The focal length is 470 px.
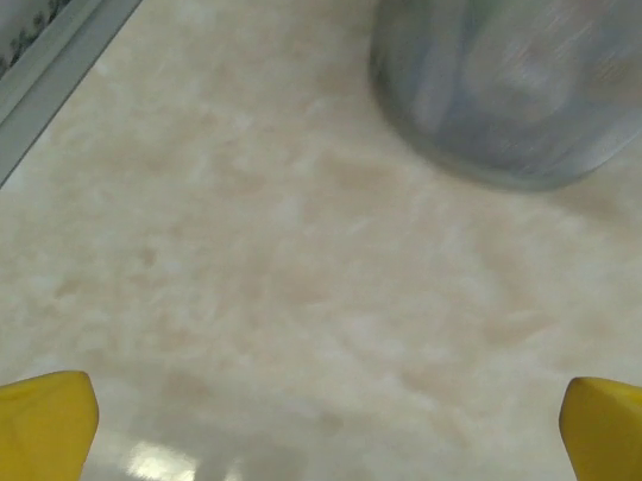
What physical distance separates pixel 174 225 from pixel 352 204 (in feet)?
0.39

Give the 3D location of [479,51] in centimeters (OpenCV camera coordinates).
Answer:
(8.6, -10.2, 24.8)

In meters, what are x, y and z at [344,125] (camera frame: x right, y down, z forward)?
(0.017, -0.087, 0.351)

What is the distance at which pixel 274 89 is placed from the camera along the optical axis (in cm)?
36.1

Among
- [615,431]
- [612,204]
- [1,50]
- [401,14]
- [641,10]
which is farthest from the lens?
[1,50]

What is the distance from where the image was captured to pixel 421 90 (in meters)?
0.30

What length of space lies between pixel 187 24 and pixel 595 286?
1.214 feet

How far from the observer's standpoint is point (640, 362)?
28.7 centimetres

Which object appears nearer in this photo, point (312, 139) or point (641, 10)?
point (641, 10)

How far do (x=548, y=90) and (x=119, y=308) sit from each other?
0.890 feet

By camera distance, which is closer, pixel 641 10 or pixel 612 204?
pixel 641 10

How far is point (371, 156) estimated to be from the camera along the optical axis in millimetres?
340

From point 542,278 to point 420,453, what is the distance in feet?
0.46

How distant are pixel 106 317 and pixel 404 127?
235 millimetres

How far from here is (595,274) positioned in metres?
0.31

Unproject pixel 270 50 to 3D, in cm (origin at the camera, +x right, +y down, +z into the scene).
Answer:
(-4.1, -15.6, 37.9)

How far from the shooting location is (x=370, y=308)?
28.8 centimetres

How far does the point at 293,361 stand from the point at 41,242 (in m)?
0.17

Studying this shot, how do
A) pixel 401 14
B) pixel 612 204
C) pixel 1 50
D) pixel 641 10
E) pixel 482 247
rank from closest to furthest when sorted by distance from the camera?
pixel 641 10 < pixel 401 14 < pixel 482 247 < pixel 612 204 < pixel 1 50

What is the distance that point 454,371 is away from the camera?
0.28 meters

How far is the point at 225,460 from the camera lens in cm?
24.3

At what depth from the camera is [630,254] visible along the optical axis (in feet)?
1.06

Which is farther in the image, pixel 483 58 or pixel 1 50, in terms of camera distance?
pixel 1 50
